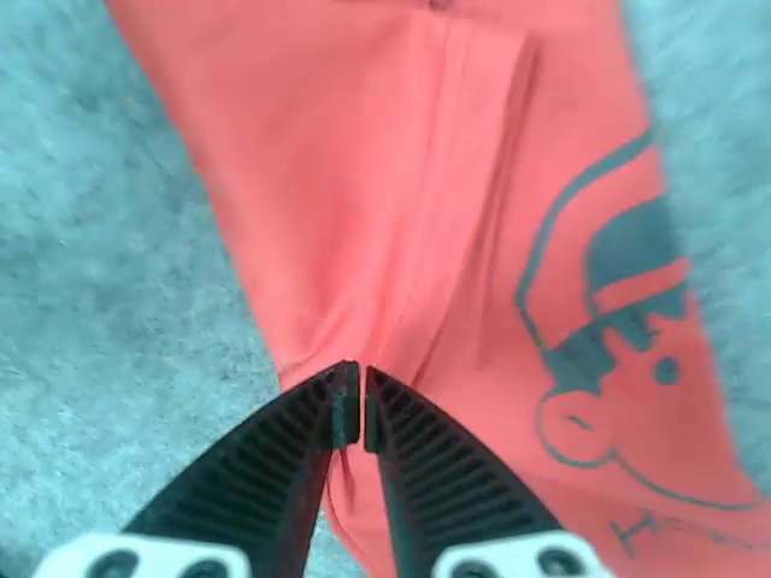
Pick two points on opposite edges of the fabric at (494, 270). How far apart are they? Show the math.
True size ≈ 12.7 cm
Edge pixels: (267, 339), (667, 218)
Apparent size = √((667 - 267)² + (339 - 218)²) = 418 px
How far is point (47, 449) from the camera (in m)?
0.203
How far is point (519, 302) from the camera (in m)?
0.166
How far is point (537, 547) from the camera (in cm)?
7.4
